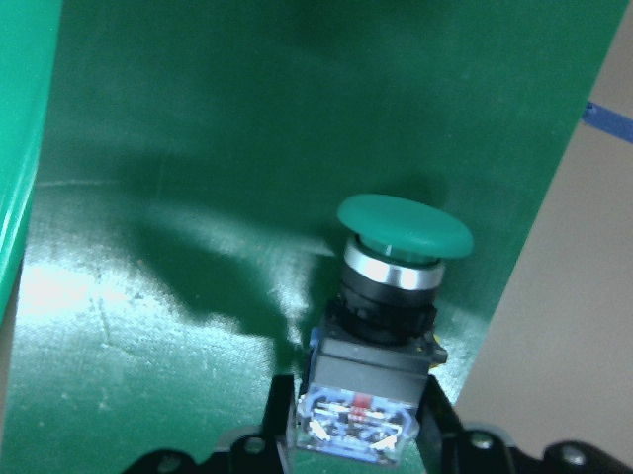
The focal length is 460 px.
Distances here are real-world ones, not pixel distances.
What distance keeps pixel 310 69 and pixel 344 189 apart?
3.5 cm

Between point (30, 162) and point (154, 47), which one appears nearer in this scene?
point (154, 47)

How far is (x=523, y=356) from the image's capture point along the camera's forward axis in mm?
250

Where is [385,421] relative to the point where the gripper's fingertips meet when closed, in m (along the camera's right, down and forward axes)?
(0.008, -0.004, -0.026)

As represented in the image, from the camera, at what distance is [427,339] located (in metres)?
0.135

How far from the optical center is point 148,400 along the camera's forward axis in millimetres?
154

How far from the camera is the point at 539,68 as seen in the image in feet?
0.438

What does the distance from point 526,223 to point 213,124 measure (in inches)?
3.99

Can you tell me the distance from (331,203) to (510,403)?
0.188m

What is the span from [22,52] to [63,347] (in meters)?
0.119

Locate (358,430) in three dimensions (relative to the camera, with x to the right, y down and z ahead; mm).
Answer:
(12, 57, 135)

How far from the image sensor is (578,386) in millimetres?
260

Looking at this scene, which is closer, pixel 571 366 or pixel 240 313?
pixel 240 313

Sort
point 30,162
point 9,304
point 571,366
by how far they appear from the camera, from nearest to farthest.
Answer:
point 30,162
point 9,304
point 571,366

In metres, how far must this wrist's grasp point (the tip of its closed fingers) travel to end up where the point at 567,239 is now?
0.146

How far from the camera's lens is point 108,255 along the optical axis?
0.454ft

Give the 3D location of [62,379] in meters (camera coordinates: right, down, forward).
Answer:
(-0.083, 0.046, 0.149)

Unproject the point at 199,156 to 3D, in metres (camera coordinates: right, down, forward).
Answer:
(-0.034, -0.023, 0.133)

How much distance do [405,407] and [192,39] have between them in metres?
0.119

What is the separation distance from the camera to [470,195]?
0.469 feet

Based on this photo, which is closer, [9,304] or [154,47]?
[154,47]

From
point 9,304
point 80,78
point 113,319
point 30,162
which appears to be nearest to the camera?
point 80,78

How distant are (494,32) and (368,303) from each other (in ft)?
0.277

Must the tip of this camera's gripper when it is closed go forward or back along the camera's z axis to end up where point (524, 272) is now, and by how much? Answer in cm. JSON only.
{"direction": "forward", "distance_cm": 7.5}

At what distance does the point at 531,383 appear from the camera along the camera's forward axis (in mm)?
255

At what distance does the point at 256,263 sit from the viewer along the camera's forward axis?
0.470 ft

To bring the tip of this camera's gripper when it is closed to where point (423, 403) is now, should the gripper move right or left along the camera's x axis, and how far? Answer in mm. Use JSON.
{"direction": "right", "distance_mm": 19}
